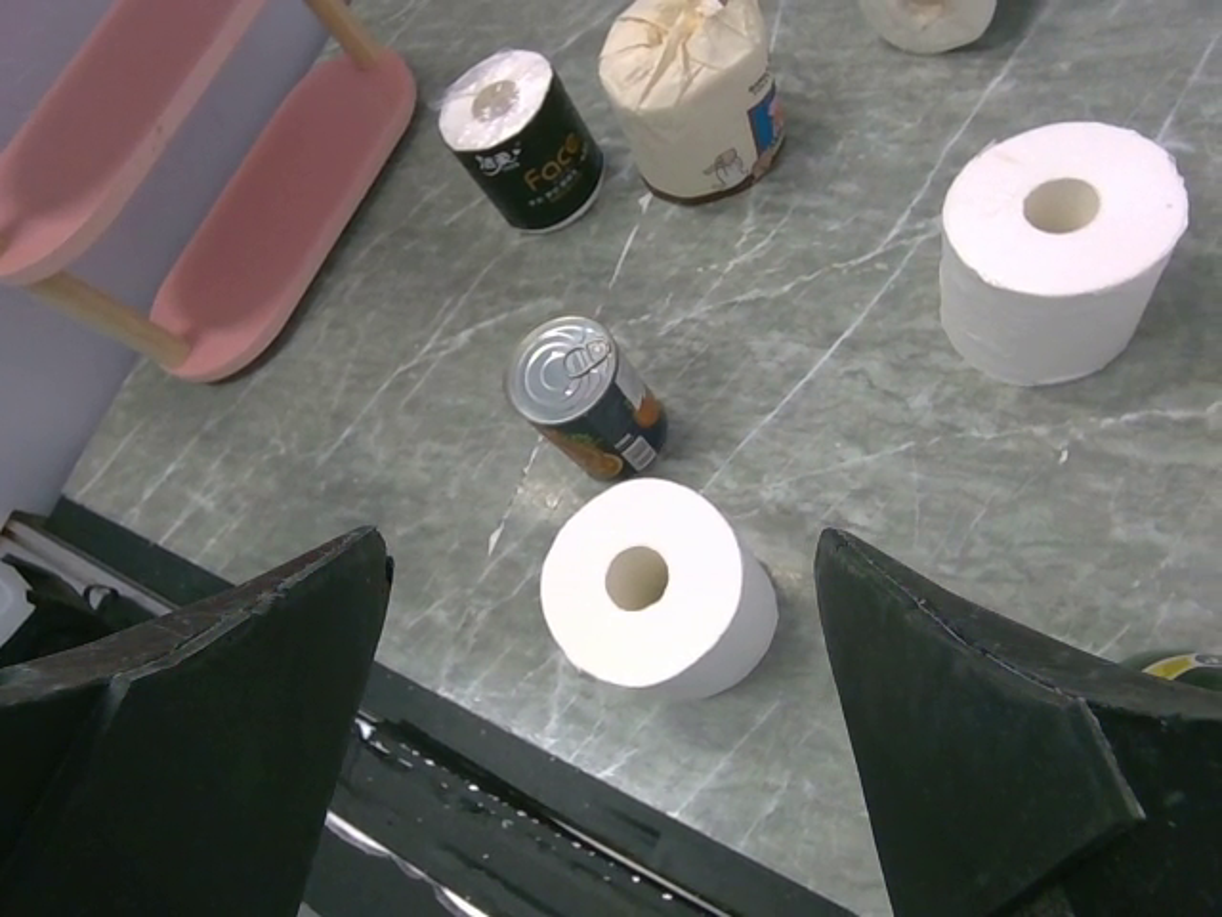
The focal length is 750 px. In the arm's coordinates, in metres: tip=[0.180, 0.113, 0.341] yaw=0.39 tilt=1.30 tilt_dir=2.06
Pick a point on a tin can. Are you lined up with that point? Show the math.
Tin can: pixel (569, 381)
Where the gripper would land if lowered straight down: (826, 697)
Error right in the picture ≈ -0.118 m
Error up in the picture ≈ 0.175 m
Picture right, in the arm's axes = (cos(yaw), sin(yaw)) = (cos(0.39), sin(0.39)) = (0.925, 0.380)
Picture up, in the arm's axes = (-sin(yaw), cos(yaw)) = (-0.380, 0.925)
Move = error right × picture right + error up × picture up = -0.118 × (0.925, 0.380) + 0.175 × (-0.380, 0.925) = (-0.176, 0.117) m
New position = tip + move = (0.180, 0.113) + (-0.176, 0.117) = (0.004, 0.230) m
Distance to move = √((-0.176)² + 0.117²) = 0.211 m
Lined up (within 0.02 m)? 0.211 ≥ 0.02, so no
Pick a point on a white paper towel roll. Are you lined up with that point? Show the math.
White paper towel roll: pixel (1066, 218)
Where the gripper would land if lowered straight down: (826, 697)
Error right in the picture ≈ 0.162 m
Error up in the picture ≈ 0.235 m
Picture right, in the arm's axes = (cos(yaw), sin(yaw)) = (cos(0.39), sin(0.39)) = (0.925, 0.380)
Picture up, in the arm's axes = (-sin(yaw), cos(yaw)) = (-0.380, 0.925)
Move = error right × picture right + error up × picture up = 0.162 × (0.925, 0.380) + 0.235 × (-0.380, 0.925) = (0.061, 0.279) m
New position = tip + move = (0.180, 0.113) + (0.061, 0.279) = (0.241, 0.392) m
Distance to move = √(0.061² + 0.279²) = 0.286 m
Lined up (within 0.02 m)? 0.286 ≥ 0.02, so no
